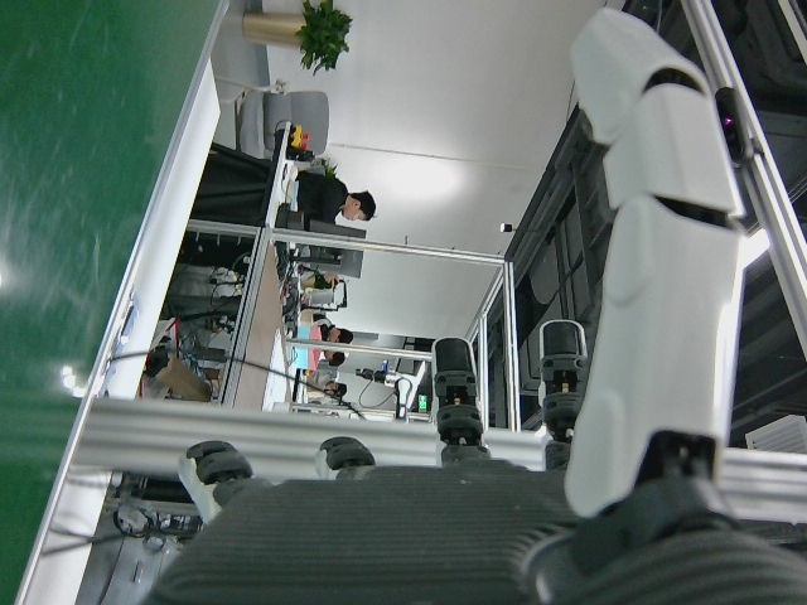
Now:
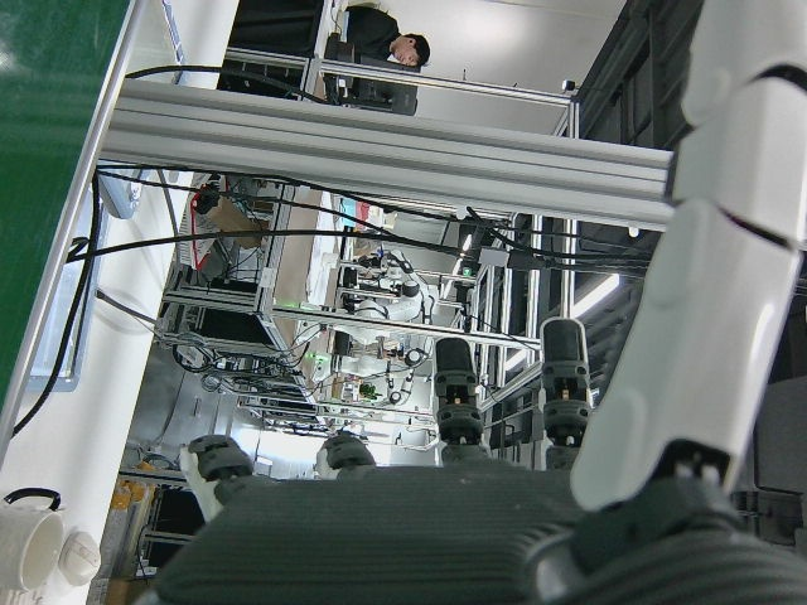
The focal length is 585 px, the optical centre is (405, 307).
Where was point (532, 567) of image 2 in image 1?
on the gripper
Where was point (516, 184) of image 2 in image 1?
hidden
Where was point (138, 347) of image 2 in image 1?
[75, 566]
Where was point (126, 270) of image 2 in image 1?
[68, 492]
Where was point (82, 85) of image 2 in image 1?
[38, 503]
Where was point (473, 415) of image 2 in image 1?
on the gripper
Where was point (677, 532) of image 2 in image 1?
on the gripper
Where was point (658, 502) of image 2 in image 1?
on the gripper
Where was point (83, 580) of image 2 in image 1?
out of view
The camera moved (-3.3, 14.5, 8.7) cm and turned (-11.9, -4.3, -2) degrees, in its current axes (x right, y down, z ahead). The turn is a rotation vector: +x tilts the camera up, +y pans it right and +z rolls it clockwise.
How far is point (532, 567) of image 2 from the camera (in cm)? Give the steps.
Same point in image 1: it moves with the camera, so can't triangulate
Estimated depth: about 9.4 cm
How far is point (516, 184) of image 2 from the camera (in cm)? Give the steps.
Same point in image 1: hidden, so can't triangulate
Estimated depth: about 48.6 cm
